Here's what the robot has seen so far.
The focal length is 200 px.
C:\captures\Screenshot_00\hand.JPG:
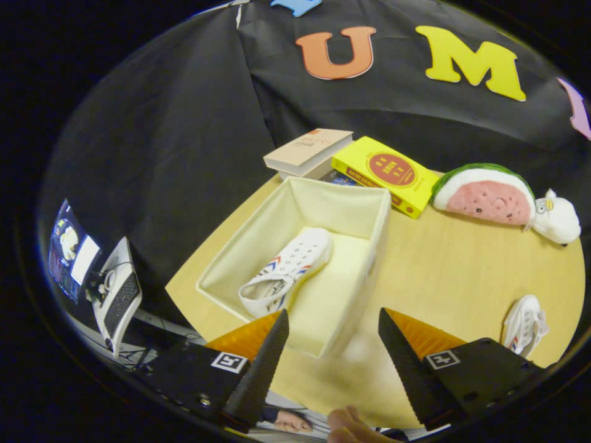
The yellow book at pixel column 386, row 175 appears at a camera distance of 43.5 centimetres.
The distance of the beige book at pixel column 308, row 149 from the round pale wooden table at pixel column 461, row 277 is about 55.4 centimetres.
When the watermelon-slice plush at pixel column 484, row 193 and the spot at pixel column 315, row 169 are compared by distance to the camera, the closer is the watermelon-slice plush at pixel column 484, row 193.
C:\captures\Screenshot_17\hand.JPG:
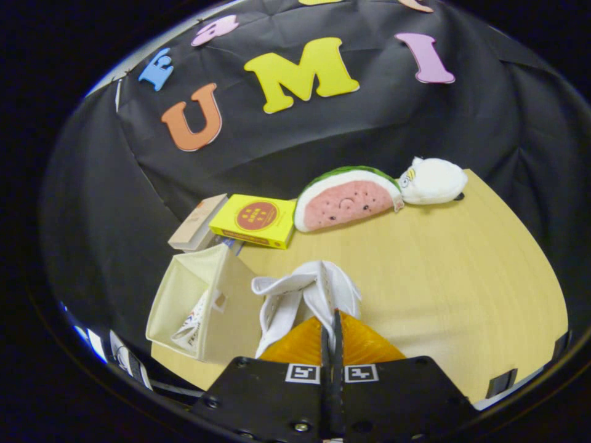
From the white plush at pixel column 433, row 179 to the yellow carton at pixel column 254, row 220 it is 50.9 centimetres.
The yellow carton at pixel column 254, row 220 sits 58.4 centimetres from the camera.
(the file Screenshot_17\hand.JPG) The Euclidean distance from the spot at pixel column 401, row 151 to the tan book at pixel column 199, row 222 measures 82.0 centimetres.
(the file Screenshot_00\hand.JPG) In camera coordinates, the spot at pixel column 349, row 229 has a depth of 38.1 centimetres.
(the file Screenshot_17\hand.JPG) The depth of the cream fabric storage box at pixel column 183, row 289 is 41.8 centimetres.
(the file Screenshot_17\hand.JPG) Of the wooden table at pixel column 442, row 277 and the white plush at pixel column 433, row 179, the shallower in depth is the wooden table.
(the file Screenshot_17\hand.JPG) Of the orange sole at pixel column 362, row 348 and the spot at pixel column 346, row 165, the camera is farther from the spot at pixel column 346, row 165.
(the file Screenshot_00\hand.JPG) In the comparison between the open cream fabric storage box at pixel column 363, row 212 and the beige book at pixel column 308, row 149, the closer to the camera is the open cream fabric storage box.
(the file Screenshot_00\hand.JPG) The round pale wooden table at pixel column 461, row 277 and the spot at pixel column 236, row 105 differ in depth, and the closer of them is the round pale wooden table at pixel column 461, row 277.
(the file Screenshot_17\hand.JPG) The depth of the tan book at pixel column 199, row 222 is 66.0 centimetres.
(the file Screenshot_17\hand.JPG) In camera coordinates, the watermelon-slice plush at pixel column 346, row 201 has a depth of 47.3 centimetres.
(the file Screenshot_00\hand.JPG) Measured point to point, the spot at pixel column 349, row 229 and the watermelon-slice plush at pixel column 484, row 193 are 33.2 centimetres apart.
